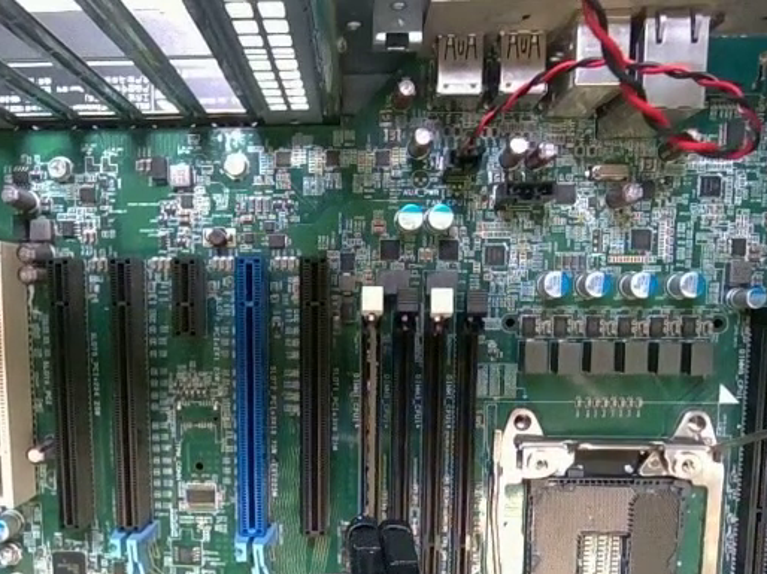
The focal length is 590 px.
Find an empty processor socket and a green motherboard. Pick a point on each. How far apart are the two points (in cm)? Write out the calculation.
Empty processor socket: at (605, 550), depth ~ 19.5 cm
Green motherboard: at (209, 431), depth ~ 19.9 cm
Offset in the image plane ~ 13.9 cm
Depth offset = 19.9 - 19.5 = 0.4 cm
Total distance = sqrt(offset in the image plane**2 + depth offset**2) = sqrt(13.9**2 + 0.4**2) = 13.9 cm
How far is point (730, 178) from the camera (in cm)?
18.3
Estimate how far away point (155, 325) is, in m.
0.196
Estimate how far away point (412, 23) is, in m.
0.156
